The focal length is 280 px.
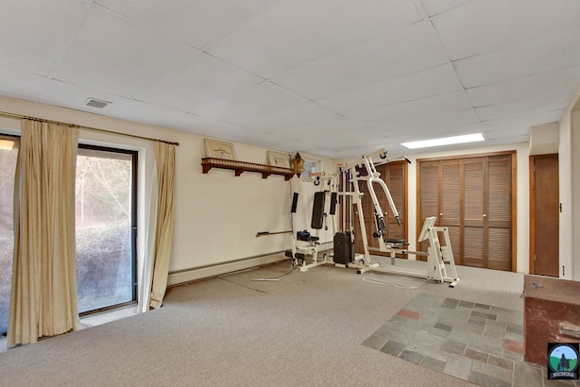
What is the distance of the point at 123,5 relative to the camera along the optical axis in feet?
4.88

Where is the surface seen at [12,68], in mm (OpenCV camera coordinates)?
(-2107, -952, 2176)

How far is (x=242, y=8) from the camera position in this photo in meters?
1.51

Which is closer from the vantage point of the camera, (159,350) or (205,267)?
(159,350)

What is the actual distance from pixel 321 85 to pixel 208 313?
8.96ft

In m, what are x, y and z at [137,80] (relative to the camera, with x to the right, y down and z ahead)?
(-1.30, -0.97, 2.44)

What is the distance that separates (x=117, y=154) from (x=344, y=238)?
3.82 metres

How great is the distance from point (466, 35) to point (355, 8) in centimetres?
79

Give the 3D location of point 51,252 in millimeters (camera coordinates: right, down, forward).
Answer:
(-2360, 584, 2833)

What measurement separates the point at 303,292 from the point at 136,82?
318 cm

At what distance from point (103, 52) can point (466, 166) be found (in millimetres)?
5951

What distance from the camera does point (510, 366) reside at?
218 centimetres

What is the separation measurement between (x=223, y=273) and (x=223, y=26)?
13.1 feet

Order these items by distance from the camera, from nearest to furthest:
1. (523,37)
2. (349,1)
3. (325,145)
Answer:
(349,1)
(523,37)
(325,145)

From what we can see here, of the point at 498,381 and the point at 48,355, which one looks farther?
the point at 48,355

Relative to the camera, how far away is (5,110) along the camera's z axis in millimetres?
2719

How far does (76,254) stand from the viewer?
10.5 ft

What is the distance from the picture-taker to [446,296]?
3.74 metres

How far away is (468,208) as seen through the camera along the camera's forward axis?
18.0ft

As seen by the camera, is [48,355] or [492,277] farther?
[492,277]

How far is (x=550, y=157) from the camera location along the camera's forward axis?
15.6ft

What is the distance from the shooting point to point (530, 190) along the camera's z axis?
4.88m

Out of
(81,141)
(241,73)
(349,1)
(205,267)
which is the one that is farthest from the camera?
(205,267)
